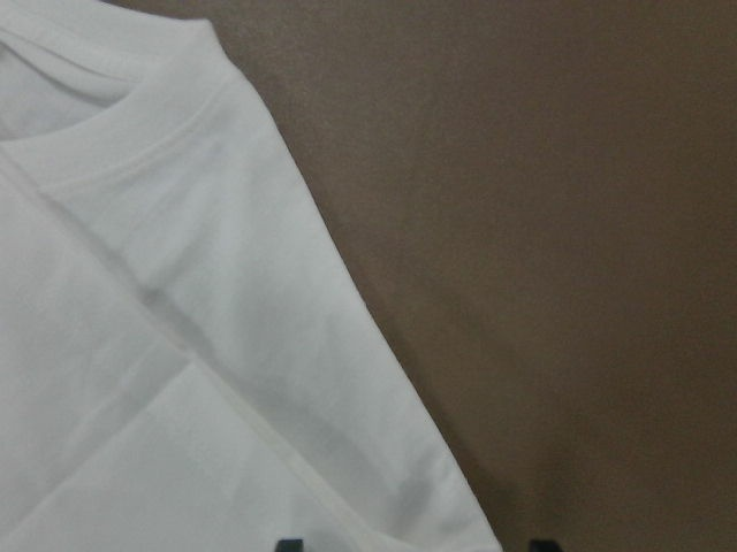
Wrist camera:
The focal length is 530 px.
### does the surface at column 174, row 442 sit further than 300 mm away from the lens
No

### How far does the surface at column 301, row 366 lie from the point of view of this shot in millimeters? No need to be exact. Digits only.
170

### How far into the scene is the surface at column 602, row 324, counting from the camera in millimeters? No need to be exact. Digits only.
167

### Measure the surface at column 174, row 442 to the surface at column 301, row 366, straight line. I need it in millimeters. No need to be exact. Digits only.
46

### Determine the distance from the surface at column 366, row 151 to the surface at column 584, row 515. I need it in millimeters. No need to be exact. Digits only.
134

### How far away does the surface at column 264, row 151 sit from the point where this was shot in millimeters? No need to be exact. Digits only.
182

